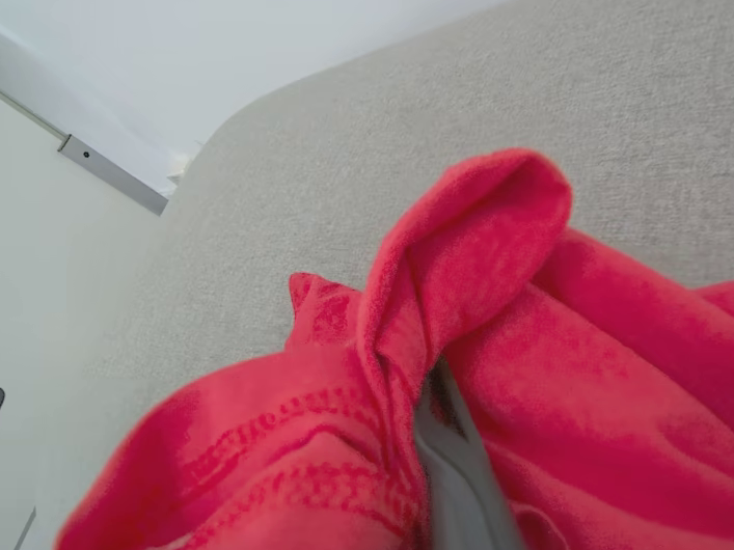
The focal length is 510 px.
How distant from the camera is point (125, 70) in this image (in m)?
0.98

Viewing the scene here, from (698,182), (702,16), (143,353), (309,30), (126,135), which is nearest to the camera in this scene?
(698,182)

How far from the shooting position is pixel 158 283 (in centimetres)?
46.3

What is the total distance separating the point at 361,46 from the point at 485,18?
374mm

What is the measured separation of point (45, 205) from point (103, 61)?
0.31m

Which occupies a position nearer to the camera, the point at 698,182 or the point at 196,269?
the point at 698,182

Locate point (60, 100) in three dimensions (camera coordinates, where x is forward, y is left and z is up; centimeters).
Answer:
(117.8, 67.9, 38.8)

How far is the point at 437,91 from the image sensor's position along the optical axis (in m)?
0.33

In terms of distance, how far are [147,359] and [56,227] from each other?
2.706 ft

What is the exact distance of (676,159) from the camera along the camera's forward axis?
194 millimetres

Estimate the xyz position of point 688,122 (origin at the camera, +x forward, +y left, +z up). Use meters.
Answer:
(0.199, -0.129, 0.061)

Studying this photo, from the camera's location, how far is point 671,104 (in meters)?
0.21

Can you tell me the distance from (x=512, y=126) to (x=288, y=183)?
0.18 meters

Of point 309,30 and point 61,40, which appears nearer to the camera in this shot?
point 309,30

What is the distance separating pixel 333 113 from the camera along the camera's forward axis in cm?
40.7

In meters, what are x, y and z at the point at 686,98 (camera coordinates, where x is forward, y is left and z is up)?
(0.206, -0.133, 0.073)

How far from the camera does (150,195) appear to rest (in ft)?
4.25

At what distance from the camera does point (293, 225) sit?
345mm

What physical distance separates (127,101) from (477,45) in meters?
0.96

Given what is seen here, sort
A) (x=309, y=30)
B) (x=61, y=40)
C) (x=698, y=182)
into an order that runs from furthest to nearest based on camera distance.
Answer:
1. (x=61, y=40)
2. (x=309, y=30)
3. (x=698, y=182)

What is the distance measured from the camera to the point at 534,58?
286 millimetres

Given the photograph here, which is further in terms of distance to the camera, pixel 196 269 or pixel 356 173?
pixel 196 269

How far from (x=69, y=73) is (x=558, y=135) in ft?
3.71
